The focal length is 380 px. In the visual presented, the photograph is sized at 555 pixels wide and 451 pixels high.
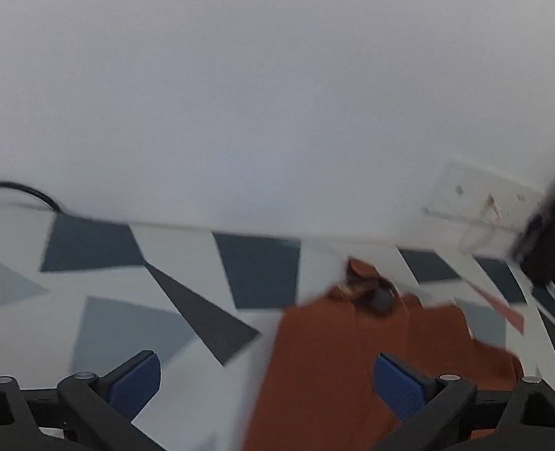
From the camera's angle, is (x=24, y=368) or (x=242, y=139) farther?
(x=242, y=139)

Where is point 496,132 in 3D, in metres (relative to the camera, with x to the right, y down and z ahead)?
(0.323, -0.147, 0.482)

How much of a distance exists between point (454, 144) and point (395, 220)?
14.1 centimetres

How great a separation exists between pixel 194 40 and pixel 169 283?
0.770 feet

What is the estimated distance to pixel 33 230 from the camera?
0.339 metres

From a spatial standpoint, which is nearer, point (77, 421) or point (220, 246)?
point (77, 421)

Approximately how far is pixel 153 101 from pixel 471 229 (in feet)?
1.743

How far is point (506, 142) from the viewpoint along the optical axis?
1.640ft

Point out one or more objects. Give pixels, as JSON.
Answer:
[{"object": "rust-brown knitted garment", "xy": [330, 362]}]

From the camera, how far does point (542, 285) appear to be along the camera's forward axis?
2.043 feet

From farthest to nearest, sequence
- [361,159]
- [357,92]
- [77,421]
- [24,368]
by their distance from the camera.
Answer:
1. [361,159]
2. [357,92]
3. [24,368]
4. [77,421]

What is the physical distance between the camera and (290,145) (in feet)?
1.362

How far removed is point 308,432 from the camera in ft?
0.845

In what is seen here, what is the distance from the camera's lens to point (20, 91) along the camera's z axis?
284 mm

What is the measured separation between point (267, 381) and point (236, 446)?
6.1cm

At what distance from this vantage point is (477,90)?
0.432 metres

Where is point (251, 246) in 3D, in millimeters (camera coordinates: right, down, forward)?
(-31, 25, 440)

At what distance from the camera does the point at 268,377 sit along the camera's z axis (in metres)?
0.288
